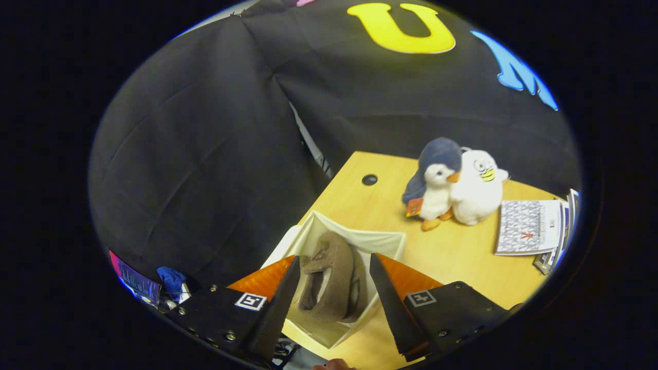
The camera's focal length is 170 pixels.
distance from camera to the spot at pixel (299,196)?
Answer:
Somewhere near 100.9 cm.
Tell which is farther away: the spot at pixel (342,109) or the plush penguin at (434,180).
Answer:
The farther one is the spot at pixel (342,109).
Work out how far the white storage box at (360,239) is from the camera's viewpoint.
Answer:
29.3 cm, roughly.
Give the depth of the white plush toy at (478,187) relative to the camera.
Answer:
That's 26.0 cm.
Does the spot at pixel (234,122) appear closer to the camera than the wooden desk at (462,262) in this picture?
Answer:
No
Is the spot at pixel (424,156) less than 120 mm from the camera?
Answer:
No
